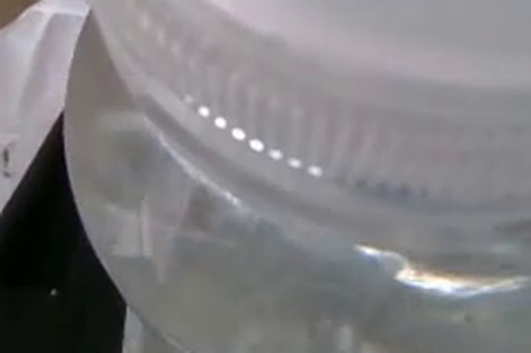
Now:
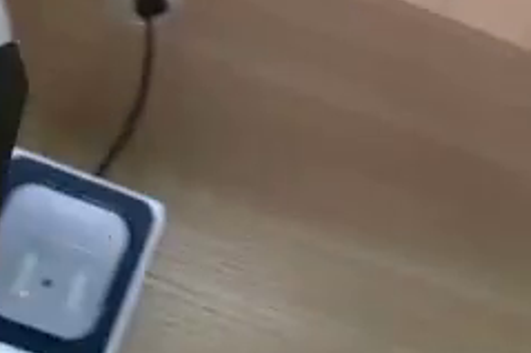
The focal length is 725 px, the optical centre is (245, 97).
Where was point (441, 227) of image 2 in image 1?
out of view
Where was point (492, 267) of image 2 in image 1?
out of view
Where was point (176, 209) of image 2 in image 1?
out of view
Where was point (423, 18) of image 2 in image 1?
out of view
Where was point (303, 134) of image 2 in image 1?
out of view
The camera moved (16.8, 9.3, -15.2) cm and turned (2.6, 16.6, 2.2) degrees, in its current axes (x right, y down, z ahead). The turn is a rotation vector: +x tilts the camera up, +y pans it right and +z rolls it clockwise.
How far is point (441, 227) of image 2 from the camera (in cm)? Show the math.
Match in image 1: out of view, so can't triangulate
Depth ≈ 50.7 cm
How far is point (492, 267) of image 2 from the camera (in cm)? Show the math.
Match in image 1: out of view, so can't triangulate
Depth ≈ 50.7 cm
